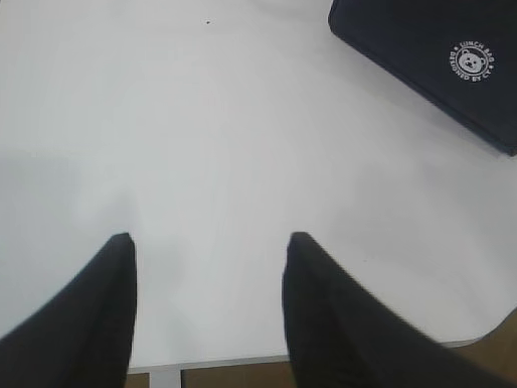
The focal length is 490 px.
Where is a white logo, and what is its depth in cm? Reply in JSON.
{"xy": [472, 58], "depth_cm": 35.4}
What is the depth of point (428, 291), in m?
0.309
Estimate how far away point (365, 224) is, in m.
0.341
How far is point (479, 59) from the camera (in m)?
0.349
